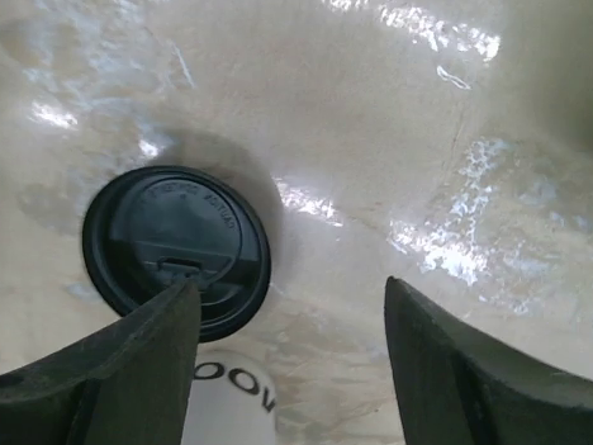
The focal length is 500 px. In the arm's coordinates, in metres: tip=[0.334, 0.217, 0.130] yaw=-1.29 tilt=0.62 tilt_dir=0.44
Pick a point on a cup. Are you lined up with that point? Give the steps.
Cup: at (236, 422)
Going straight down, the gripper lands at: (316, 208)
Error right in the picture ≈ -0.033 m
Error up in the picture ≈ -0.092 m
Picture right, in the arm's axes = (cos(yaw), sin(yaw)) = (cos(-1.29), sin(-1.29)) = (0.277, -0.961)
Picture up, in the arm's axes = (-sin(yaw), cos(yaw)) = (0.961, 0.277)
Move = error right · picture right + error up · picture up = -0.033 · (0.277, -0.961) + (-0.092) · (0.961, 0.277) = (-0.098, 0.006) m
New position = tip + move = (0.334, 0.217) + (-0.098, 0.006) = (0.236, 0.223) m
Length of the move = √((-0.098)² + 0.006²) = 0.098 m
Lined up (within 0.02 m)? 0.098 ≥ 0.02, so no
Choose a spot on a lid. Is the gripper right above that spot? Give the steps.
Lid: at (178, 249)
Going straight down, the gripper lands at: (316, 208)
Error right in the picture ≈ -0.071 m
Error up in the picture ≈ -0.022 m
Picture right, in the arm's axes = (cos(yaw), sin(yaw)) = (cos(-1.29), sin(-1.29)) = (0.277, -0.961)
Picture up, in the arm's axes = (-sin(yaw), cos(yaw)) = (0.961, 0.277)
Move = error right · picture right + error up · picture up = -0.071 · (0.277, -0.961) + (-0.022) · (0.961, 0.277) = (-0.041, 0.062) m
New position = tip + move = (0.334, 0.217) + (-0.041, 0.062) = (0.293, 0.279) m
Length of the move = √((-0.041)² + 0.062²) = 0.074 m
Lined up (within 0.02 m)? 0.074 ≥ 0.02, so no
